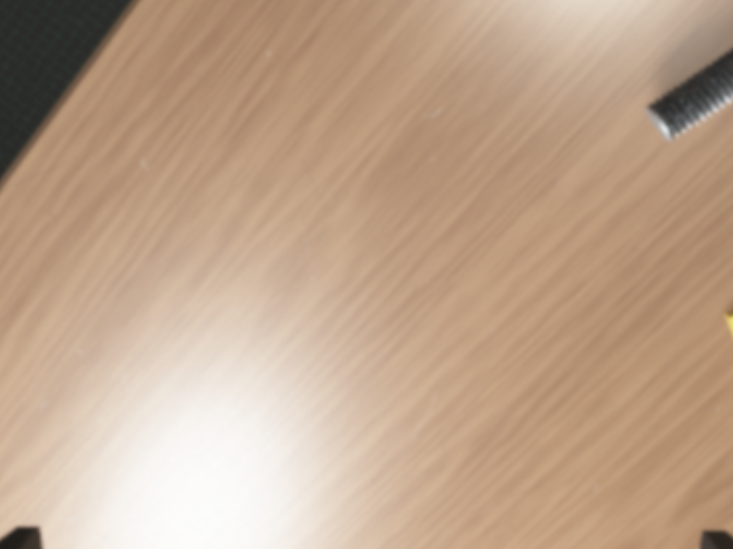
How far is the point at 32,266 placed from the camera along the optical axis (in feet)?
0.779

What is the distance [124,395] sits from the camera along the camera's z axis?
0.848 feet

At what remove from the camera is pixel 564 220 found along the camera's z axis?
0.762 feet

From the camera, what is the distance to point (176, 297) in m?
0.243
